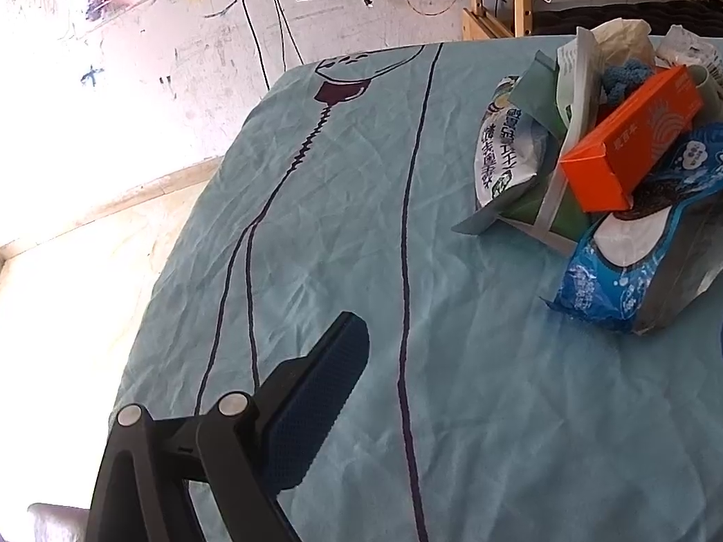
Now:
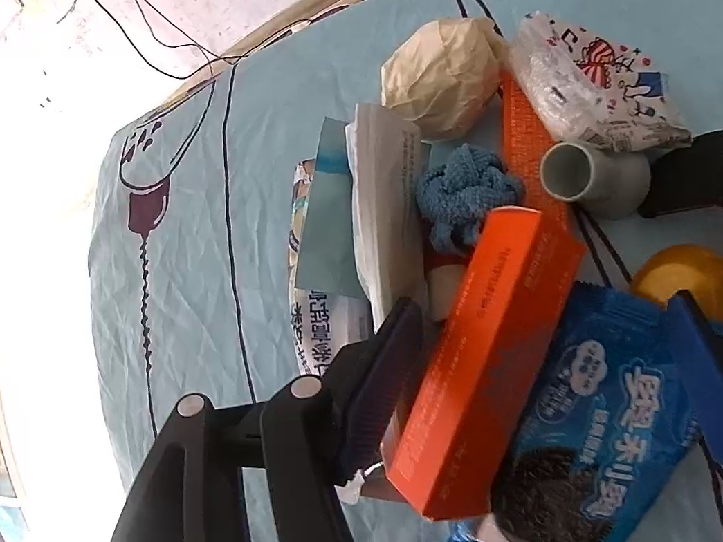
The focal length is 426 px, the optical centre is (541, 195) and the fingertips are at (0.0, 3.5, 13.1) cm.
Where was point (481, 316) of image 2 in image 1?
[648, 92]
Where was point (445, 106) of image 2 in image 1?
[617, 59]
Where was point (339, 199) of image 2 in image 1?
[546, 77]
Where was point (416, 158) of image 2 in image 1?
[601, 69]
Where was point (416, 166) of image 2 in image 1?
[601, 71]
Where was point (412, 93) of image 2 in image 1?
[600, 46]
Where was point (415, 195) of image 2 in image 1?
[601, 77]
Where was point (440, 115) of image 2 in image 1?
[613, 63]
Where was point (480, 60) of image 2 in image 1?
[642, 42]
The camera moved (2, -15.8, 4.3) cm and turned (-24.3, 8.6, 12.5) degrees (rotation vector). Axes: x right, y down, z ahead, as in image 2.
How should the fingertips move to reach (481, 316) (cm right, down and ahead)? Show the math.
Match in image 1: (648, 92)
Lens distortion: small
Without the rotation = (648, 92) rotated by (24.3, -8.6, -12.5) degrees = (546, -149)
Disparity in y = -149 - 316 = -465 px
Pixels from centre = -149 - 195 = -344 px
Depth = (focal length * move down - pixels from centre * move ahead) / disparity = (426 * (-15.8) - (-344) * 4.3) / (-465) = (-6730.8 - (-1479.2)) / (-465) = -5251.6 / (-465) = 11.3 cm
Right of the camera = (x - centre x) * depth / focal length = (481 - 541) * 11.3 / 426 = -1.6 cm
Down from the camera = (y - centre y) * depth / focal length = (316 - 195) * 11.3 / 426 = 3.2 cm
From the fingertips = (right, down, depth) - fingertips = (-1.6, 3.2, 11.3) - (0.0, 3.5, 13.1) = (-1.6, -0.3, -1.8) cm
Between the fingers? yes
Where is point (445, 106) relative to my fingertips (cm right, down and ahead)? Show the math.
Match in image 1: (617, 59)
Lens distortion: small
Without the rotation = (617, 59) rotated by (24.3, -8.6, -12.5) degrees = (501, -195)
Disparity in y = -195 - 106 = -301 px
Pixels from centre = -195 - 195 = -390 px
Depth = (focal length * move down - pixels from centre * move ahead) / disparity = (426 * (-15.8) - (-390) * 4.3) / (-301) = (-6730.8 - (-1677)) / (-301) = -5053.8 / (-301) = 16.8 cm
Right of the camera = (x - centre x) * depth / focal length = (445 - 541) * 16.8 / 426 = -3.8 cm
Down from the camera = (y - centre y) * depth / focal length = (106 - 195) * 16.8 / 426 = -3.5 cm
From the fingertips = (right, down, depth) - fingertips = (-3.8, -3.5, 16.8) - (0.0, 3.5, 13.1) = (-3.8, -7.0, 3.7) cm
Between the fingers? no
